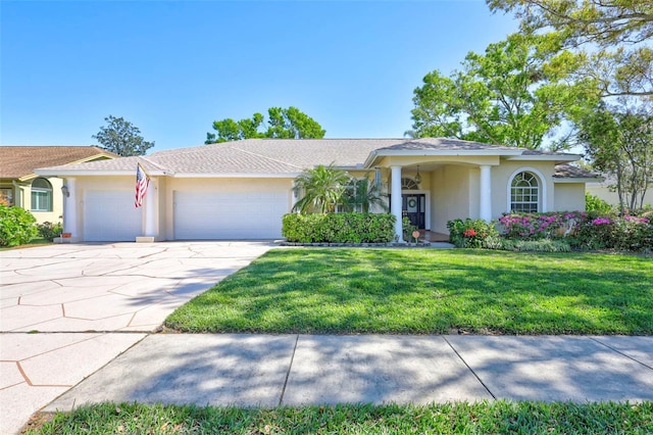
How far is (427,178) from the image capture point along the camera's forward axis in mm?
17594

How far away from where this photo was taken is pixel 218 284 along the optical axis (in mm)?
5418

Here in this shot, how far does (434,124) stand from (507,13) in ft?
41.8

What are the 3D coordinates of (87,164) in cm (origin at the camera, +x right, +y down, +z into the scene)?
(-1019, -224, 1301)

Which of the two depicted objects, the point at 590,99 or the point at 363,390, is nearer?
the point at 363,390

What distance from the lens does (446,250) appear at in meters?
9.67

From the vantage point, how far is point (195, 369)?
2658 mm

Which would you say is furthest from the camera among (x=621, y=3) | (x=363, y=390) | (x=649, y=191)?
(x=649, y=191)

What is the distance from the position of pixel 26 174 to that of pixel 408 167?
20.5 m

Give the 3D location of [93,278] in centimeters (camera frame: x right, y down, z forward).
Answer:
(-468, 122, 612)

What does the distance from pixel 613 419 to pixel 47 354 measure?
466 centimetres

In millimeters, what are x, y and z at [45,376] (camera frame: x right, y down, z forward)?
(-2348, 1325, 2551)

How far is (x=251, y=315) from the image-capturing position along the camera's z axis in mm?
3846

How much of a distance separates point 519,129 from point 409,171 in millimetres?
9786

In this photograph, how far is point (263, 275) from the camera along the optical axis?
19.5 feet

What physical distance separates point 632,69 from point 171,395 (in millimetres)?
18061

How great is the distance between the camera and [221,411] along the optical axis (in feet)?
6.72

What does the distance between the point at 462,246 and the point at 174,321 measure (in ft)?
32.2

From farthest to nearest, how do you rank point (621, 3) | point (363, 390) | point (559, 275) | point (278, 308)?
point (621, 3), point (559, 275), point (278, 308), point (363, 390)

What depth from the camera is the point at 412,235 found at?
11328 mm

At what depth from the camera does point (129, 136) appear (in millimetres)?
47875

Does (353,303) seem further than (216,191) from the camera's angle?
No

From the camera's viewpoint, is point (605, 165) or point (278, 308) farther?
point (605, 165)
